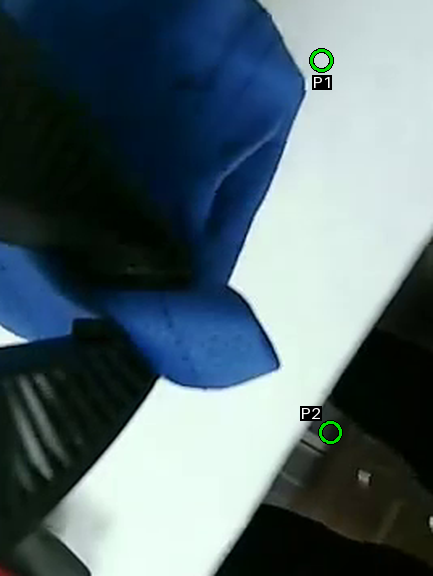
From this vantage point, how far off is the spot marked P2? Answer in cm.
142.6

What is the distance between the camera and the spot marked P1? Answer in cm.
45.6

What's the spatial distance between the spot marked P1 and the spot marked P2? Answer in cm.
107.3

